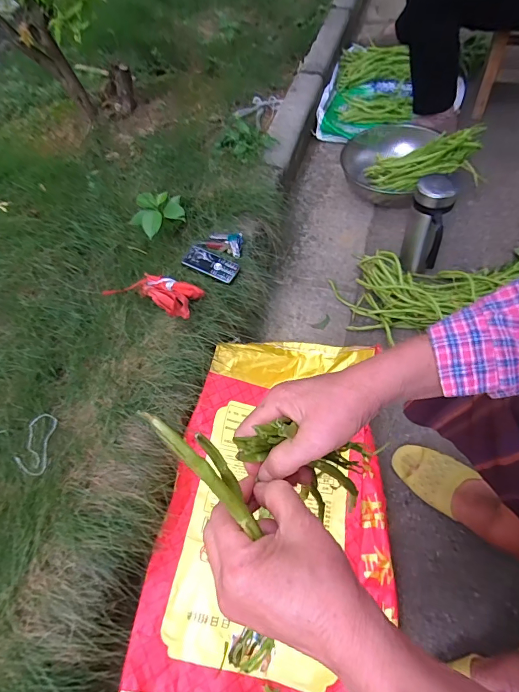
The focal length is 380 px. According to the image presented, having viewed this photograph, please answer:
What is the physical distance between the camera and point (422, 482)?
2.201 ft

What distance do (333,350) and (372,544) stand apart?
1.219 ft

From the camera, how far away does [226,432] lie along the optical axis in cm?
75.6

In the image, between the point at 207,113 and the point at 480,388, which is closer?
the point at 480,388

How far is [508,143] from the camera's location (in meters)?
1.10

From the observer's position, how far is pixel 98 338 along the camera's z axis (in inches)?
33.38

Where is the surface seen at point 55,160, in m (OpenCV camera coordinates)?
(-0.685, -0.624, 1.283)

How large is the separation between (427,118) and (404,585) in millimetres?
1211

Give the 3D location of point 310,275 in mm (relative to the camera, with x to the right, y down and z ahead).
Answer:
(135, -186, 1007)

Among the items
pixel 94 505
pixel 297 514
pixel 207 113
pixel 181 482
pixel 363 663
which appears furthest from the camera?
pixel 207 113

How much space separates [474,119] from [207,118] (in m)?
0.88

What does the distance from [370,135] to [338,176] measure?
174mm

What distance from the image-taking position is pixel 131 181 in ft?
3.69

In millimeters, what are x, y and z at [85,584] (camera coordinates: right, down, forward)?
(-253, 346, 555)

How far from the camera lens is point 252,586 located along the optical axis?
0.745 ft

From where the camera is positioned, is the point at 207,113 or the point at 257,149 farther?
the point at 207,113

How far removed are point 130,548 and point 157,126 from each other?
138.2 cm

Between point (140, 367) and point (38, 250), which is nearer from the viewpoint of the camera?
point (140, 367)

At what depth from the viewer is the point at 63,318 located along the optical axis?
34.63 inches

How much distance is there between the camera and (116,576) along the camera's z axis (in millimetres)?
572

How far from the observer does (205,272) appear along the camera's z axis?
84.7 centimetres

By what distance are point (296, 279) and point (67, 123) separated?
1147 millimetres

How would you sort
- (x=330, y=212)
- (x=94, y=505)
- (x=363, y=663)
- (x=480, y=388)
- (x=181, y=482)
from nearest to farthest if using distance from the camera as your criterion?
(x=363, y=663) → (x=480, y=388) → (x=94, y=505) → (x=181, y=482) → (x=330, y=212)
